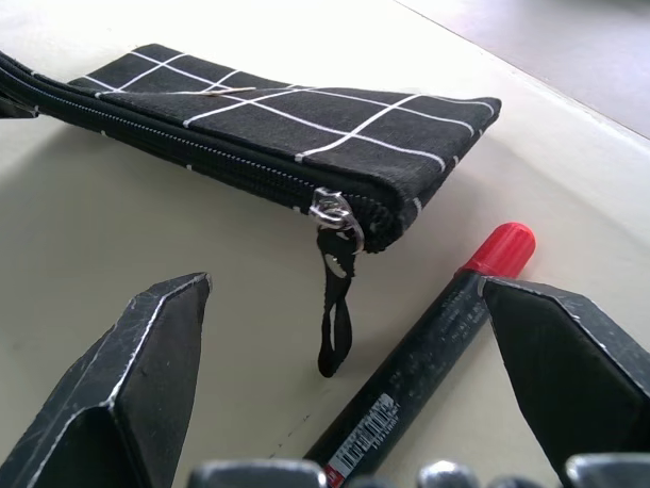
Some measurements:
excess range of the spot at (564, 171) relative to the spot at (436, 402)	0.058 m.
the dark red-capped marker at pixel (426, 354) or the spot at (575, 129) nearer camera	The dark red-capped marker at pixel (426, 354).
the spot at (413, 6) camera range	0.293 m.
